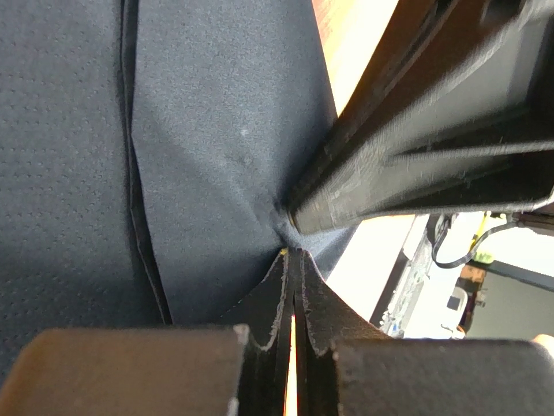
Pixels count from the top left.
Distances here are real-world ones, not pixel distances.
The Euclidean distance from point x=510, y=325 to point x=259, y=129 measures 455.3 cm.
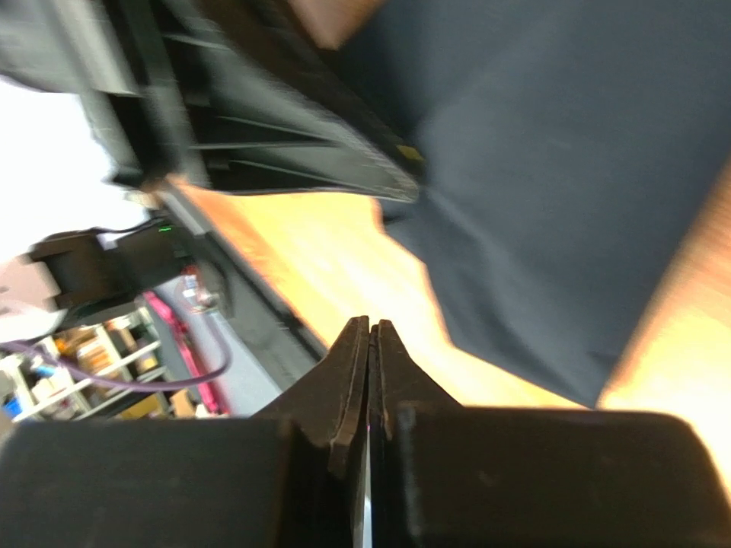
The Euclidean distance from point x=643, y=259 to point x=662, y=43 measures 5.6 cm.
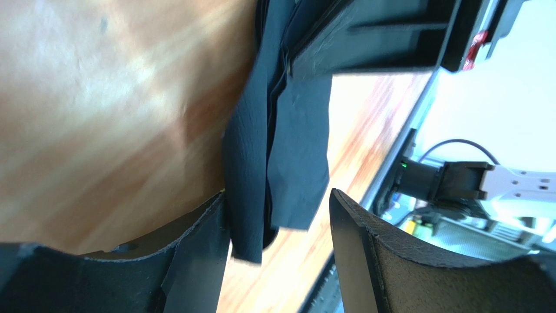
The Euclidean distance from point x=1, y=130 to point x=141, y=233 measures 5.9 cm.
